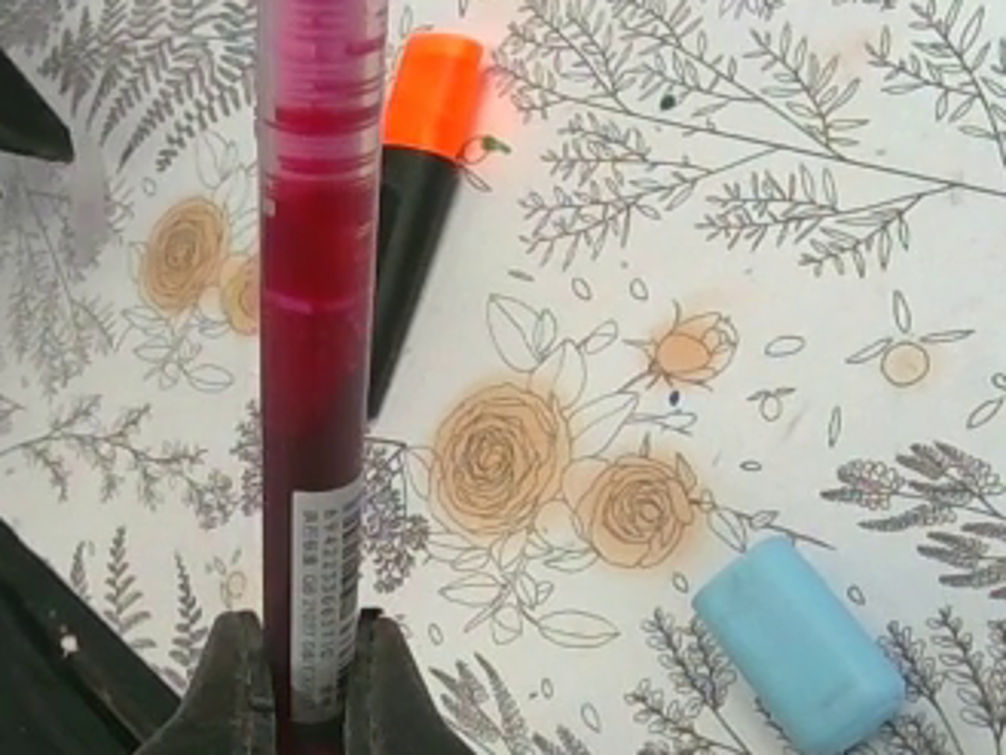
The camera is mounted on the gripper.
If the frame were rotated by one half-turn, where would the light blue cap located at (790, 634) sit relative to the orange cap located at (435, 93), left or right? left
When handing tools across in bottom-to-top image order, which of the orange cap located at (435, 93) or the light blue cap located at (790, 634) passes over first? the light blue cap
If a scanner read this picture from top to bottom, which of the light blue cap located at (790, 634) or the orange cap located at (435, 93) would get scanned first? the orange cap
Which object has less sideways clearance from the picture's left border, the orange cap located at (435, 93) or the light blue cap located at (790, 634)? the orange cap
